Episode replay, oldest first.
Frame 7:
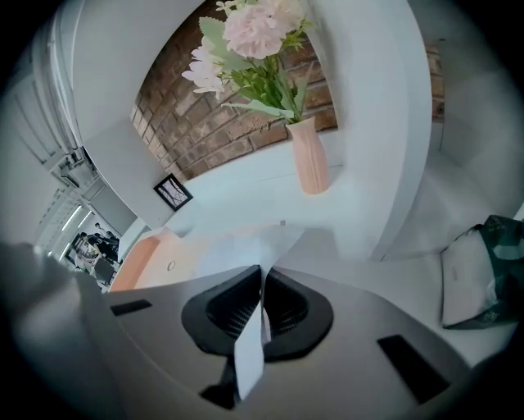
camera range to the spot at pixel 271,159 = 302 millimetres
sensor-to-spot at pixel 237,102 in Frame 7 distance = 283 millimetres
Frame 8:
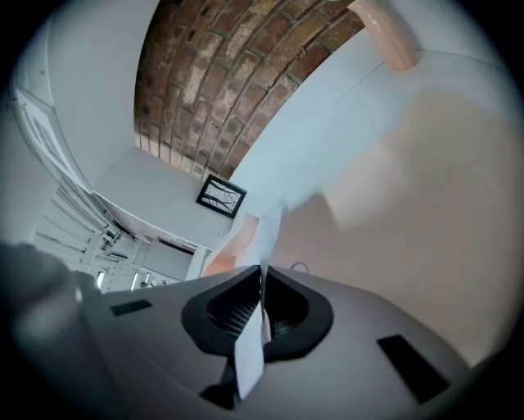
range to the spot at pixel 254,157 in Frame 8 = 351 millimetres
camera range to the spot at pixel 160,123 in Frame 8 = 334 millimetres
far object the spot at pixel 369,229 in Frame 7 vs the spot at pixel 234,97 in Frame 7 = The spot at pixel 234,97 in Frame 7
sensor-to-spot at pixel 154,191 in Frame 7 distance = 453 millimetres
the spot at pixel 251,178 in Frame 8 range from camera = 413 millimetres
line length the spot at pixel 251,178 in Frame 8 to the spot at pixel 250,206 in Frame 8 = 106 millimetres
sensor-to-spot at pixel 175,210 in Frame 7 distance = 529 millimetres
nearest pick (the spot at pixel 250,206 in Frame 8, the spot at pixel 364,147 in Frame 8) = The spot at pixel 364,147 in Frame 8
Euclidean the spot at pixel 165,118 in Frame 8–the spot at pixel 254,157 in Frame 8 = 374 millimetres
